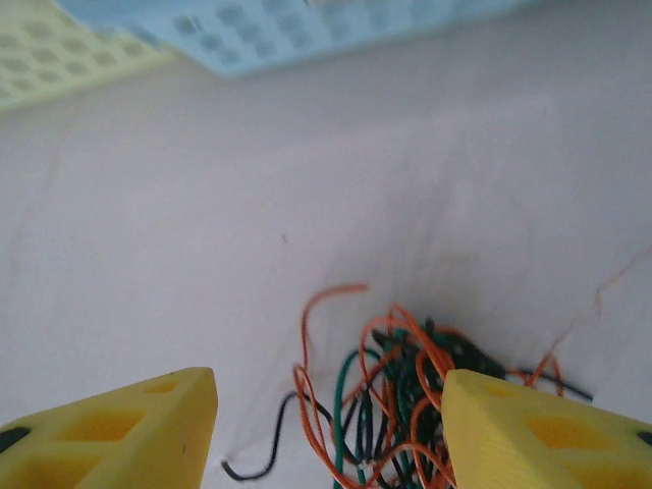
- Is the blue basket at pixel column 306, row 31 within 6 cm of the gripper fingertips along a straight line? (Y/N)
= N.
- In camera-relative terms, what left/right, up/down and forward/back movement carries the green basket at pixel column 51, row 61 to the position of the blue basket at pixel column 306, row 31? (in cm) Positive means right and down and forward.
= +10.4, -0.2, -1.9
